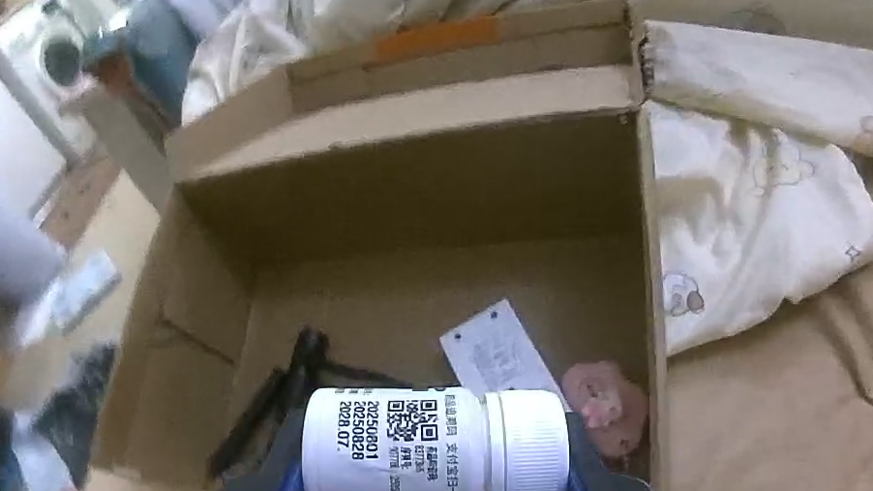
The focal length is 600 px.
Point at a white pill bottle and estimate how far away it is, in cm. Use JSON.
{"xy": [386, 455], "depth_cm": 9.9}
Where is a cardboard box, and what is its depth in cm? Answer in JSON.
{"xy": [381, 189], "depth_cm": 33.7}
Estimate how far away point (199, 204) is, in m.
0.367
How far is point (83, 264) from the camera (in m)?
1.734
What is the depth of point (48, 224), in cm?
219.9
